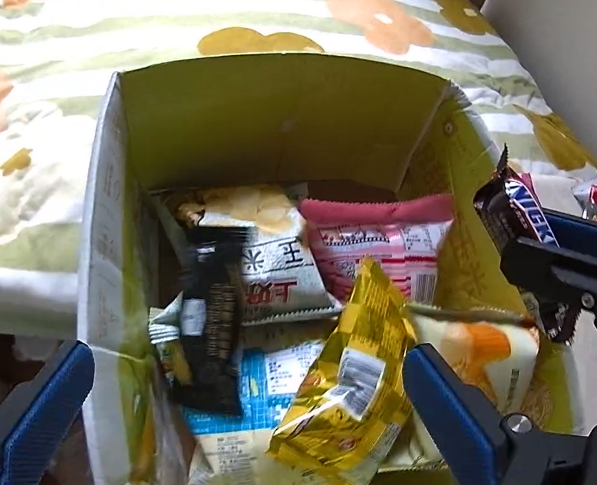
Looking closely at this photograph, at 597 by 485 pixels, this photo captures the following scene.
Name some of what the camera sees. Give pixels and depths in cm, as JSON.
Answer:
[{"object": "black cheese cracker pack", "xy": [211, 329], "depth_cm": 18.7}, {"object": "cardboard box", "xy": [280, 132], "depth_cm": 27.4}]

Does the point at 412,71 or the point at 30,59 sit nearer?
the point at 412,71

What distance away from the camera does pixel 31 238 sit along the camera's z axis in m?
0.418

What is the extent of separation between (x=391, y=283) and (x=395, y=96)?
0.483 ft

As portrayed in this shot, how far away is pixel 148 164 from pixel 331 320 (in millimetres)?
162

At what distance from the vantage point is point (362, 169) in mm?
333

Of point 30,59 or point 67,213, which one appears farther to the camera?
point 30,59

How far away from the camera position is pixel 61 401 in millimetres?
76

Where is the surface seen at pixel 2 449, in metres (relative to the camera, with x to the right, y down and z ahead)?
(-0.060, 0.045, 0.049)

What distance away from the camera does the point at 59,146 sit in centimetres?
47.9

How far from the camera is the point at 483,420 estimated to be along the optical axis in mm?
73

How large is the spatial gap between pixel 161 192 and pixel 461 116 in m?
0.237

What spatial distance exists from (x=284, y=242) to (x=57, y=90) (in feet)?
1.999

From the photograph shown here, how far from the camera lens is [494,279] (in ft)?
0.794

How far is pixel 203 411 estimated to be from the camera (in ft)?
0.576

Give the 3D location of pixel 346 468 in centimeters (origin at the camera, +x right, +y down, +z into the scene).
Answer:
(2.9, 12.0, 17.0)

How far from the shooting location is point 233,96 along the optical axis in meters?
0.230

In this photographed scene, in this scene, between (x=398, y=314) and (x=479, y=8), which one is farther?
(x=479, y=8)
